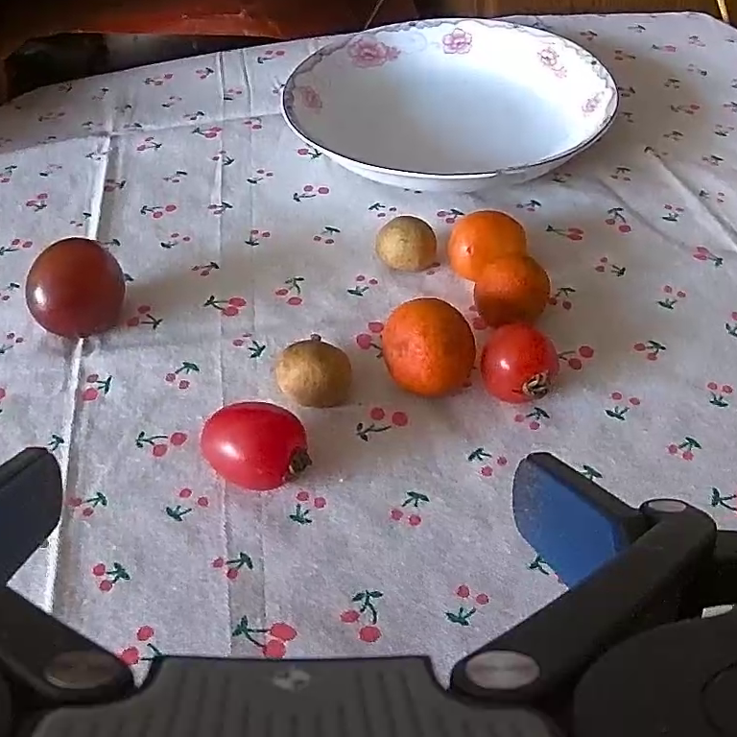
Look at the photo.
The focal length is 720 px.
(1) I need the width of the dark round fruit. A rough figure will do.
Solution: About 4 centimeters.
(2) Now determine: the white bowl or the bench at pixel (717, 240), which is farther from the camera?
Solution: The white bowl.
